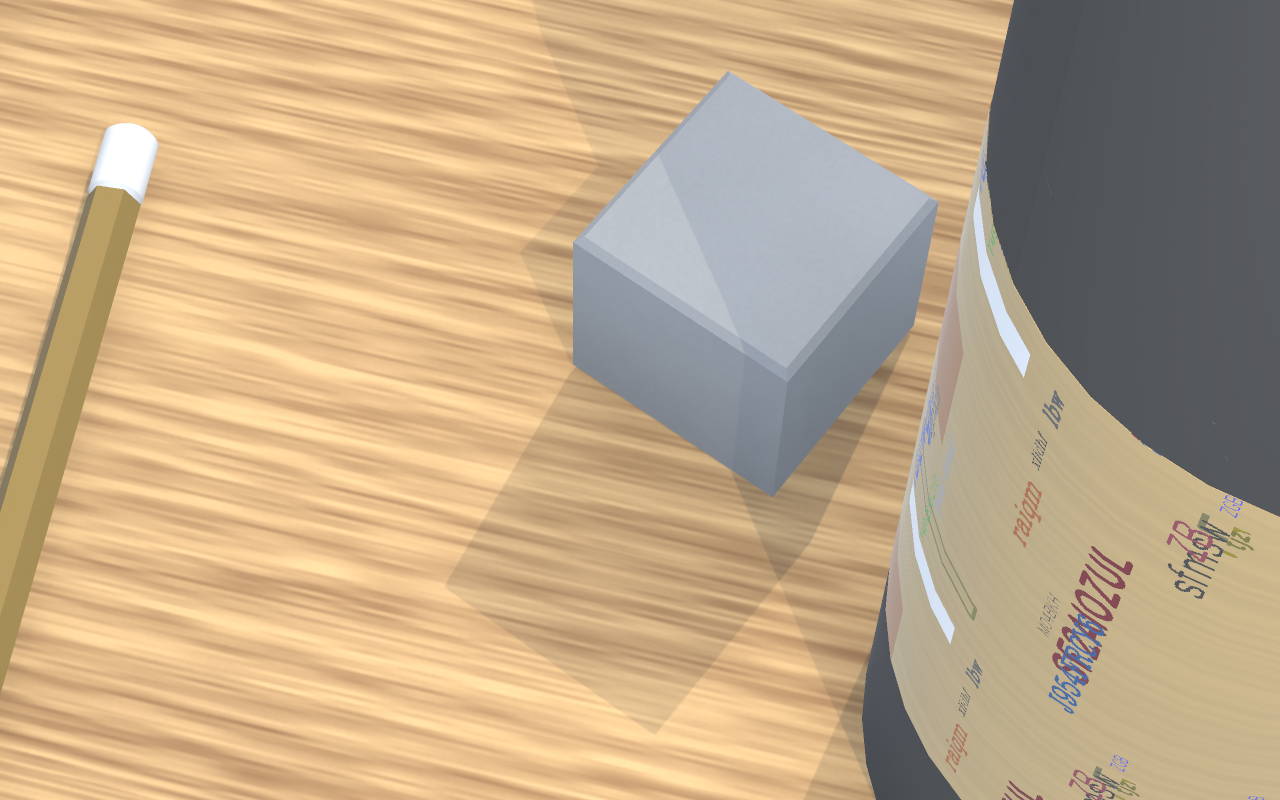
1. What is the Euclidean distance between pixel (1119, 603) and pixel (137, 174)? (in centimetres) Roughly is fine. Spell it out.
Twenty-two centimetres
2. Which is the more faraway one, pixel (902, 460) or pixel (914, 501)?
Pixel (902, 460)
3. What's the as-the-crow-flies distance from the cube at (749, 281) to pixel (374, 485)? (in centimetres) Roughly is fine. Spell it out.
Seven centimetres
4. I want to know how far pixel (716, 457) is from pixel (902, 460). (in centimetres) Roughly is fine. Spell it out.
Three centimetres
5. Pick the farther one: pixel (1119, 603) or pixel (135, 197).
Pixel (135, 197)
